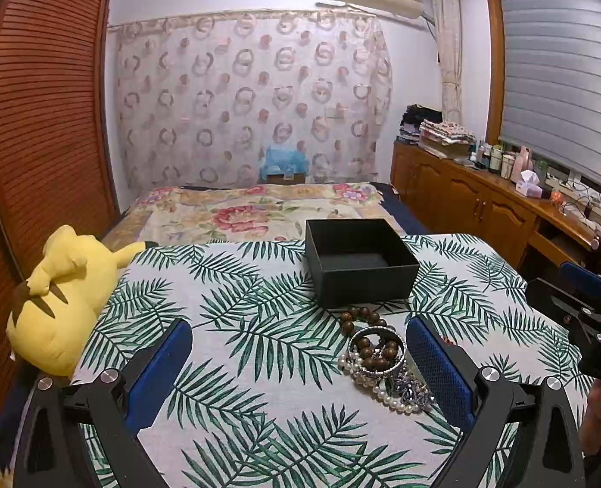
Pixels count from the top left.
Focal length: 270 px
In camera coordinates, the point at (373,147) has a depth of 210 centimetres.
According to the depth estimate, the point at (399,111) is 202 centimetres from the camera.
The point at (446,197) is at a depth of 157 centimetres.
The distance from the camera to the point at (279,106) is 190 centimetres.
